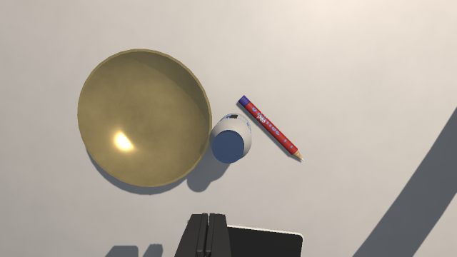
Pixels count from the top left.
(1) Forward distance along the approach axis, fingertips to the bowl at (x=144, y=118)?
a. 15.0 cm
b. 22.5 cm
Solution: b.
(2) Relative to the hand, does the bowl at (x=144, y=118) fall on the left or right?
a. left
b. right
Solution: a.
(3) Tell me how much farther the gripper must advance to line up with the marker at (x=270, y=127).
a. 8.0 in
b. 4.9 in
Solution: a.
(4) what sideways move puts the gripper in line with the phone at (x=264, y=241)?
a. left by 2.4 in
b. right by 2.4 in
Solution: b.
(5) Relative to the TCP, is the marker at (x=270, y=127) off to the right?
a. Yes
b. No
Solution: a.
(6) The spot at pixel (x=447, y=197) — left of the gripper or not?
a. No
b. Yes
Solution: a.
